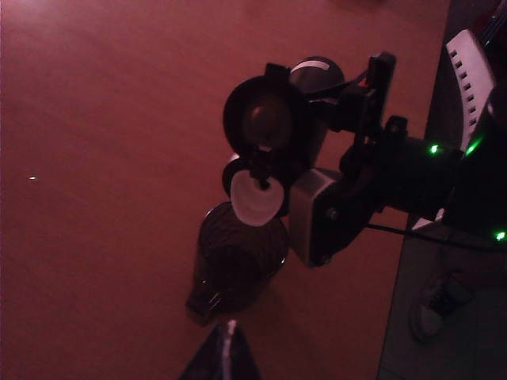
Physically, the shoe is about 9 inches in length.
